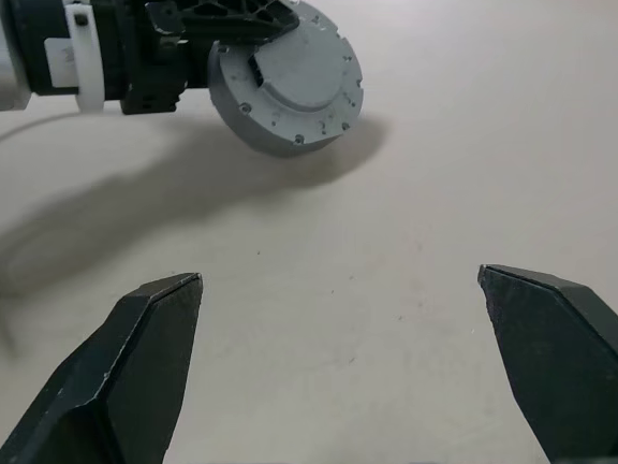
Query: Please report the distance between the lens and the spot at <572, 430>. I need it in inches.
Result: Approximately 2.8 inches.
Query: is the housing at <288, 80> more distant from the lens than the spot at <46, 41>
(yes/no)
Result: yes
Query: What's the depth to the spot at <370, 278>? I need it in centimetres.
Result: Close to 20.6 centimetres.
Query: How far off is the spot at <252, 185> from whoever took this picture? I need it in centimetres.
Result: It's roughly 23.2 centimetres from the lens.
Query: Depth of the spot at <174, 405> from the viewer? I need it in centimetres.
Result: It's about 8.0 centimetres away.
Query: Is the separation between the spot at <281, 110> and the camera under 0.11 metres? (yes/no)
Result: no
